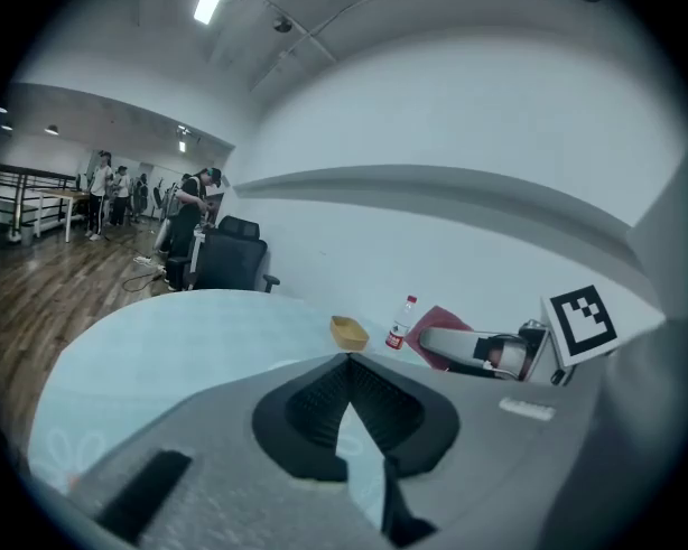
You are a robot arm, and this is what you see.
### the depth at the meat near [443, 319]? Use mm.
The meat near [443, 319] sits about 190 millimetres away.

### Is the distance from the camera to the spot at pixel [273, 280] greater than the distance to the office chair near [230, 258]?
no

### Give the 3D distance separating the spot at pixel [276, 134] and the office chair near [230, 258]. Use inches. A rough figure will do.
I get 59 inches.

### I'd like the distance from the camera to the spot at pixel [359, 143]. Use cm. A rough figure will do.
Roughly 80 centimetres.

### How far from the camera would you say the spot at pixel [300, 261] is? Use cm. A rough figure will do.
Close to 122 centimetres.

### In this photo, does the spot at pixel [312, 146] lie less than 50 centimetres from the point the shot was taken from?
no

